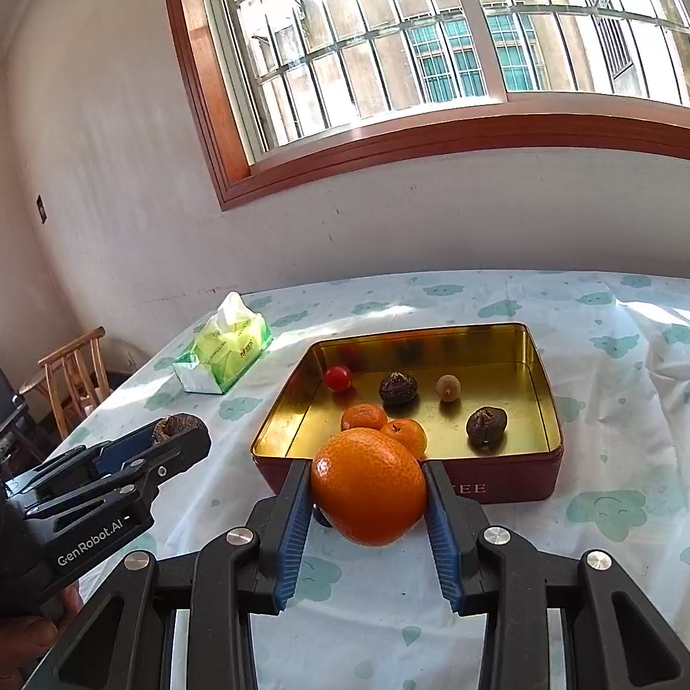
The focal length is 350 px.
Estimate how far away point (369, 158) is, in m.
0.64
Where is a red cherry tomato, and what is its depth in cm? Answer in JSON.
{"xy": [338, 375], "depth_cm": 37.9}
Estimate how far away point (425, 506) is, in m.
0.10
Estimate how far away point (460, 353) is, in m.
0.37
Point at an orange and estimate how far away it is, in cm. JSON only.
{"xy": [366, 479], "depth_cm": 10.0}
